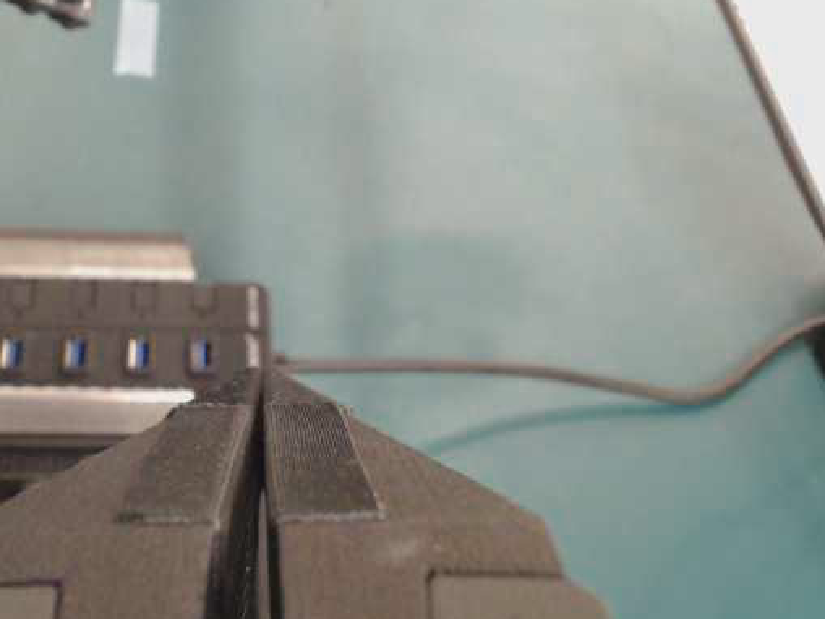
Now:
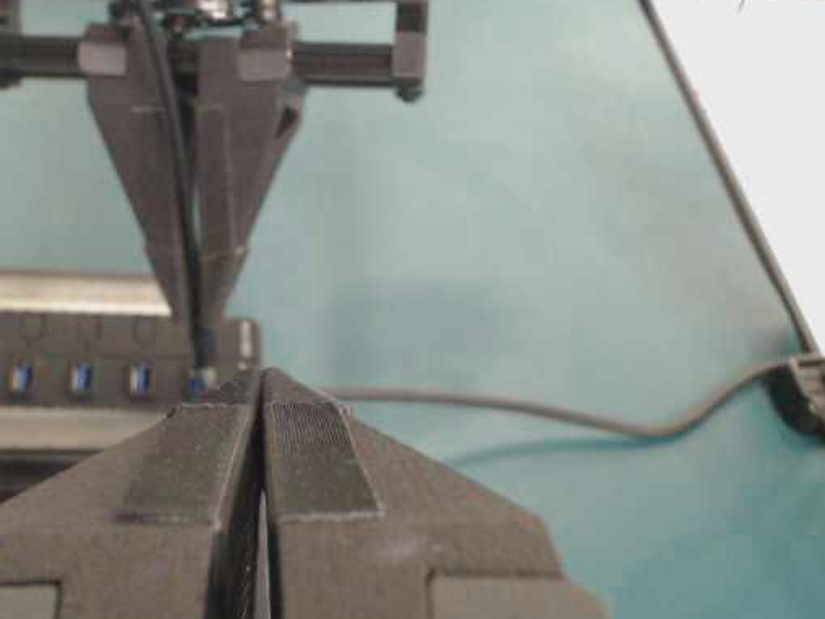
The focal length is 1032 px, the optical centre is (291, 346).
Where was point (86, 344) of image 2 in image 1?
[80, 314]
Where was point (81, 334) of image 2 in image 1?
[75, 304]
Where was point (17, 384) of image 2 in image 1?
[5, 361]
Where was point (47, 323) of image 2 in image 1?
[38, 291]
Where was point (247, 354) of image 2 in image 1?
[254, 325]
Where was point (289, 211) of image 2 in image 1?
[298, 159]
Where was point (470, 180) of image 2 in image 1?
[492, 123]
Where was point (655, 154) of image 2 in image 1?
[690, 92]
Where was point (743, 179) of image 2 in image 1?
[784, 118]
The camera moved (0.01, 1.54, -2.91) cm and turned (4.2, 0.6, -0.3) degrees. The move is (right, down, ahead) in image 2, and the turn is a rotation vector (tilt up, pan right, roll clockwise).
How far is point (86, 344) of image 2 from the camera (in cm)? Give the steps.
In image 1: (80, 314)
Lens distortion: small
Without the rotation = (80, 314) rotated by (-4.2, -0.6, 0.3) degrees = (69, 389)
Disparity in y = 389 - 344 = 45 px
Pixels from centre = 389 - 346 = 43 px
Depth = (focal length * move down - pixels from centre * move ahead) / disparity = (1032 * 1.54 - 43 * (-2.91)) / 45 = (1589.28 - (-125.13)) / 45 = 1714.41 / 45 = 38.1 cm
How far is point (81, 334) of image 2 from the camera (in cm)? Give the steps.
In image 1: (75, 304)
Lens distortion: small
Without the rotation = (75, 304) rotated by (-4.2, -0.6, 0.3) degrees = (64, 379)
Disparity in y = 379 - 334 = 45 px
Pixels from centre = 379 - 346 = 33 px
Depth = (focal length * move down - pixels from centre * move ahead) / disparity = (1032 * 1.54 - 33 * (-2.91)) / 45 = (1589.28 - (-96.03)) / 45 = 1685.31 / 45 = 37.5 cm
